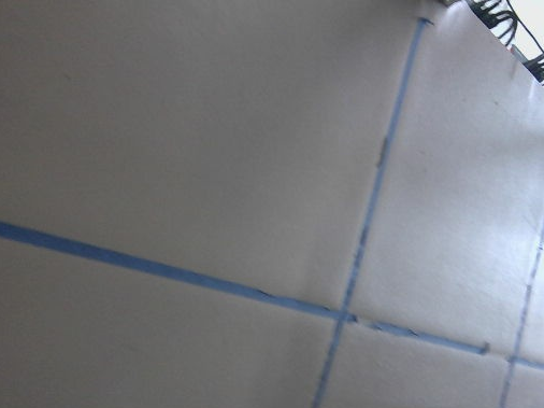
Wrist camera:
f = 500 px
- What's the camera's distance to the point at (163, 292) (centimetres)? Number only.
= 39.6
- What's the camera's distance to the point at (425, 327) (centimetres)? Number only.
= 63.0
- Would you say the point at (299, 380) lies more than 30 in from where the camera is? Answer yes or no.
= no
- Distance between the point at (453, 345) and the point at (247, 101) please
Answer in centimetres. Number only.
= 44.9
